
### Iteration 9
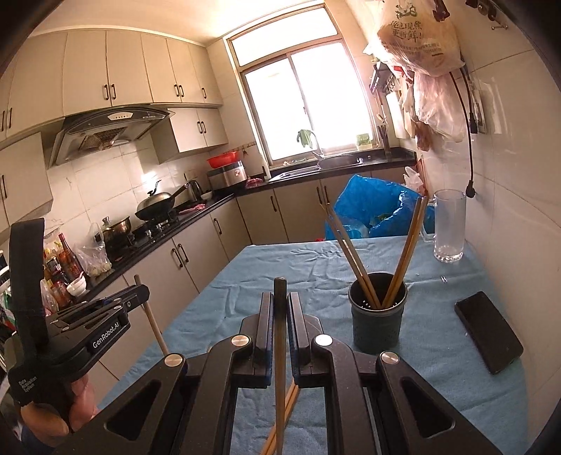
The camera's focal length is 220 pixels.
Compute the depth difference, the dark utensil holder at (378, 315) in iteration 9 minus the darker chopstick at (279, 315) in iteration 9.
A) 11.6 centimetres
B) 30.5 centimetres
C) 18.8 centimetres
A
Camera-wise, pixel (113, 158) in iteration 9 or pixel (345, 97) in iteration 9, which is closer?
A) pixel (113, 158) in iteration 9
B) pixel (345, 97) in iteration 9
A

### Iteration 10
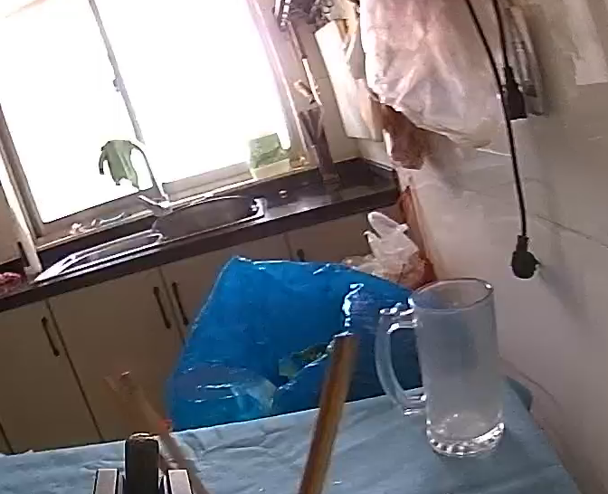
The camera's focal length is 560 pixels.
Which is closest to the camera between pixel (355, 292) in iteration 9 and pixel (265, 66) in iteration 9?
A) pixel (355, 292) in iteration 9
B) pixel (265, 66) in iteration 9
A

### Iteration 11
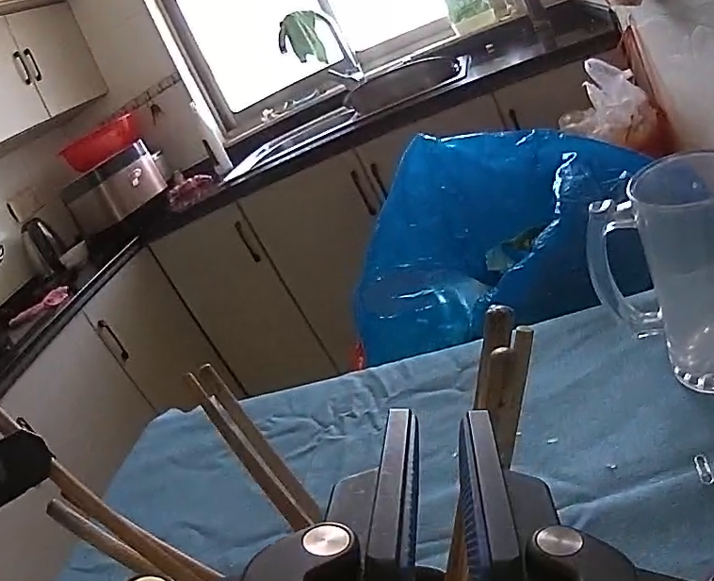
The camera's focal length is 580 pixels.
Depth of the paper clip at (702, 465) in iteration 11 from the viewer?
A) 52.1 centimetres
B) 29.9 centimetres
B

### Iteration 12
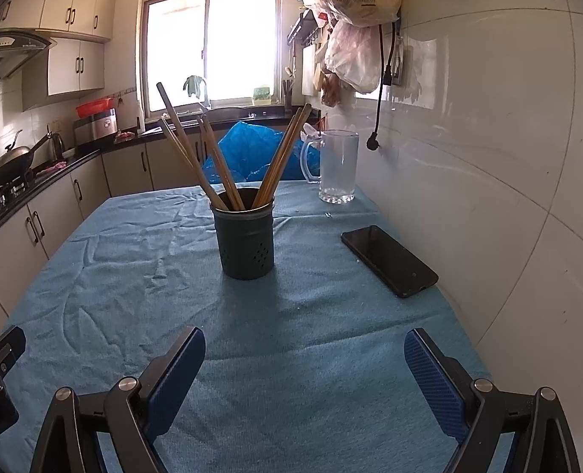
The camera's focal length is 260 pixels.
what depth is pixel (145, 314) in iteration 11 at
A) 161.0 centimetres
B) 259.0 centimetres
A
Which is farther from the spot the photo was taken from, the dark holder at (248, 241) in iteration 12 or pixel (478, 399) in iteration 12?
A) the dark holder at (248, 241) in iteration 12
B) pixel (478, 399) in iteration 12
A
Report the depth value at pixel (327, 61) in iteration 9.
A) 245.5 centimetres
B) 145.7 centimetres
B
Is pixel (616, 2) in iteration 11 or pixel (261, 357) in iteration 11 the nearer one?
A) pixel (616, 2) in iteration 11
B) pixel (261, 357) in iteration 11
A
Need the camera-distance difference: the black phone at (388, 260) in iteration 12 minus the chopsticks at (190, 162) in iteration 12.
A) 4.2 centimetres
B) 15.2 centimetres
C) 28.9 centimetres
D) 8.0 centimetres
D
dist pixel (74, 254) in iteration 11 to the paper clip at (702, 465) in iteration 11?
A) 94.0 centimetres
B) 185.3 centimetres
B
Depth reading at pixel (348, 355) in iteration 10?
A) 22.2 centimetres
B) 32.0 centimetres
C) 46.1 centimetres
B
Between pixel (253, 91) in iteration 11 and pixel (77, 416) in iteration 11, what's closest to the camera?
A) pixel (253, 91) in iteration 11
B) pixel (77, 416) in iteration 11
B
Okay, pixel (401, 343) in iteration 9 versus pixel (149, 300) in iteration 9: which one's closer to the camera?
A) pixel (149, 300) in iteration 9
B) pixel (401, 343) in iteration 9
B
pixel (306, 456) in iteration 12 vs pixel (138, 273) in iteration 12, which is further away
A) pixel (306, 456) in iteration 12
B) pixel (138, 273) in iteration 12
B
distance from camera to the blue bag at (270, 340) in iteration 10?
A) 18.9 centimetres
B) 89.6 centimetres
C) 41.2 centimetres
B
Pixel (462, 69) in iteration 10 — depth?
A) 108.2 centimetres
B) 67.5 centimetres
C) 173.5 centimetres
B
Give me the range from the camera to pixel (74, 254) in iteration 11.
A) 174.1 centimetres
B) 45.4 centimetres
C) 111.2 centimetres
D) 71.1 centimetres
A
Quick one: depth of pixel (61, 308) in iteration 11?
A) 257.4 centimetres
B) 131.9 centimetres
B
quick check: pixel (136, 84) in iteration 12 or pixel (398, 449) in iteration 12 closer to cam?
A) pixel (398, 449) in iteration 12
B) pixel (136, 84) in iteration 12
A
